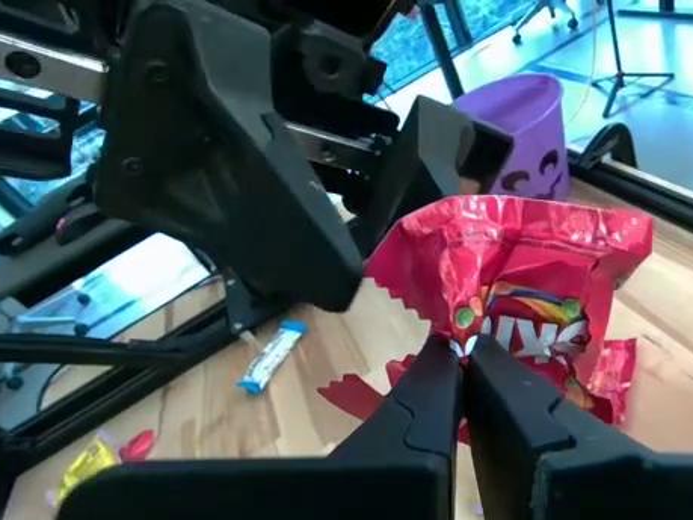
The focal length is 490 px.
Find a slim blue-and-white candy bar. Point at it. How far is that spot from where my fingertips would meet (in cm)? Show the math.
Where the fingertips would meet: pixel (467, 355), depth: about 10.9 cm
Slim blue-and-white candy bar: pixel (264, 363), depth: about 51.0 cm
Forward = object depth - fingertip depth = 51.0 - 10.9 = 40.1 cm
Right of the fingertips: about -17.2 cm
Down from the fingertips: about 7.7 cm
Distance = sqrt(forward^2 + right^2 + down^2) = sqrt(40.1^2 + (-17.2)^2 + 7.7^2) = 44.3 cm
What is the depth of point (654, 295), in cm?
39.9
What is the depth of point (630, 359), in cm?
35.9
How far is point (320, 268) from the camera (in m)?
0.10
